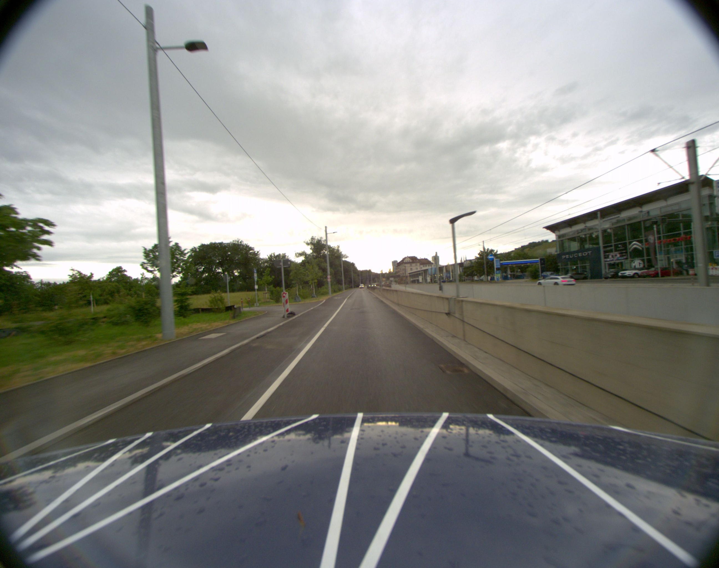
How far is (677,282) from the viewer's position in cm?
2636

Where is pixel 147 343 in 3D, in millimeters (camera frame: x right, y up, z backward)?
(-7127, -1892, -8442)

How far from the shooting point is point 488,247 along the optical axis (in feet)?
248

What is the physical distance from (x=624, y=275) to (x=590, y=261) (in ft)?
38.6

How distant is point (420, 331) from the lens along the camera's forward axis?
26.9ft

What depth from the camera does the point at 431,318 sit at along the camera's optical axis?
844cm

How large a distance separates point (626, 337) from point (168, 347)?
17.9 m

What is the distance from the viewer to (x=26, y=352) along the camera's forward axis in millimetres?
7249

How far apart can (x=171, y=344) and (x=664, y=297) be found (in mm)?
17905

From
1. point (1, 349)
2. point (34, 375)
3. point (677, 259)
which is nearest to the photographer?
point (34, 375)

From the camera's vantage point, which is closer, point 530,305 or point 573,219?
point 530,305

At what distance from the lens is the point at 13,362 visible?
255 inches

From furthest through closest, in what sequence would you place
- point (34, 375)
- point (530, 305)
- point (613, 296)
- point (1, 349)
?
point (530, 305) → point (613, 296) → point (1, 349) → point (34, 375)

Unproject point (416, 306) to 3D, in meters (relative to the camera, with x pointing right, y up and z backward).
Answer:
(2.35, -0.81, -10.61)

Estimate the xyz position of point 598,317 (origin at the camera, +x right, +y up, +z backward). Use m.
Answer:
(11.80, -1.53, -12.54)

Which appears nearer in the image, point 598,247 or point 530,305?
point 530,305

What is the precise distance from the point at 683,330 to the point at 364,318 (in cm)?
1202

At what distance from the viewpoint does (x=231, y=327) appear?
1093 centimetres

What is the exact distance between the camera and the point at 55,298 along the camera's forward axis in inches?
2187

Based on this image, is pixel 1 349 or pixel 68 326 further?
pixel 1 349

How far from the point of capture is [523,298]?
1827 cm

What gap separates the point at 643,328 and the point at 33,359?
20.7 metres

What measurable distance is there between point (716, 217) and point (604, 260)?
23355mm
